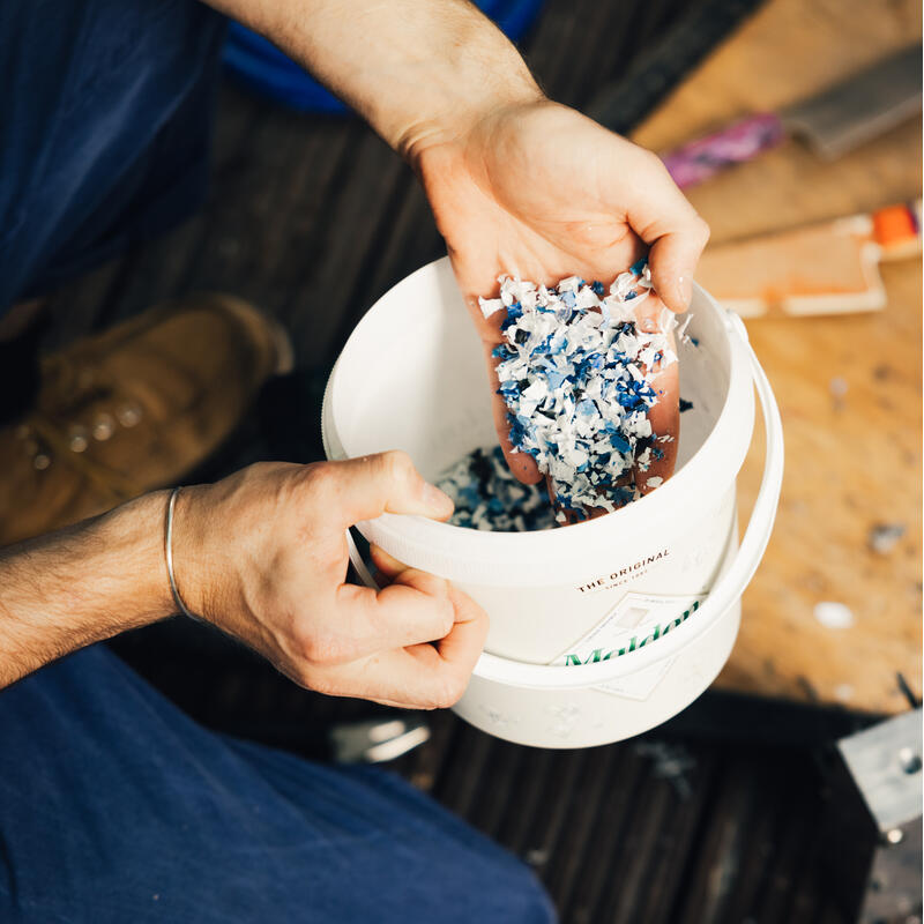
Question: From where this photo was taken, how far away is the bucket handle near <703, 612>? Answer in inches. A rough figure will do.
Answer: I'd say 27 in.

Question: From where this photo was taken, how far away is the bucket rim? Answer in inches. A rough figure will do.
Answer: I'd say 23 in.

Question: From where this photo was taken, how far away is the silver bracelet? Answer in inches. A rough figure will do.
Answer: I'd say 26 in.

Question: From where this photo was taken, how far away is the purple object near <724, 148>? Answer in inches. A rough figure will do.
Answer: I'd say 36 in.

